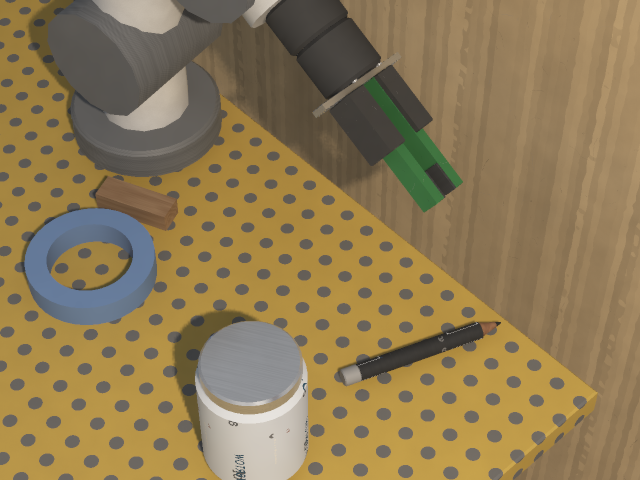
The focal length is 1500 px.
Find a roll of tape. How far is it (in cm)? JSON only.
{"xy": [101, 299], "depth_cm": 128.4}
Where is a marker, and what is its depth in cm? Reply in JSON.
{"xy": [415, 352], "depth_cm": 126.0}
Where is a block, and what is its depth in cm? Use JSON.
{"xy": [137, 202], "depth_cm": 136.3}
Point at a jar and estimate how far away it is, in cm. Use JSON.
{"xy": [253, 402], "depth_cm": 110.1}
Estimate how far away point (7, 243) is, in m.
1.357
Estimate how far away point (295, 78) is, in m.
1.797
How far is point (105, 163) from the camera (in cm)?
140.3
